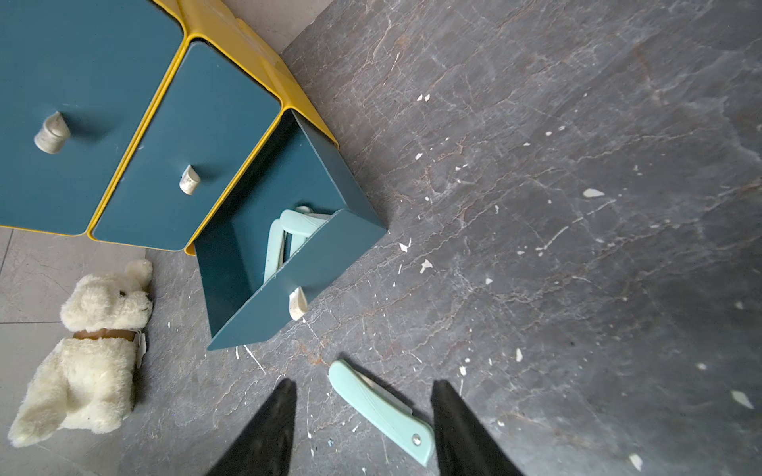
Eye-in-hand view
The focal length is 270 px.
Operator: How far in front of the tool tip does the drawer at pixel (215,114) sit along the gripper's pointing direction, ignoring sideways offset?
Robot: roughly 15.7 cm
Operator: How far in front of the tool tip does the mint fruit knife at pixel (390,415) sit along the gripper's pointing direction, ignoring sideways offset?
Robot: roughly 6.1 cm
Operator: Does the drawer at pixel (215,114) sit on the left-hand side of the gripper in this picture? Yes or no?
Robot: yes
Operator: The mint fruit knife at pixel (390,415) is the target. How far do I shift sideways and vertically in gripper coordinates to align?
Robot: right by 1.6 cm and down by 11.1 cm
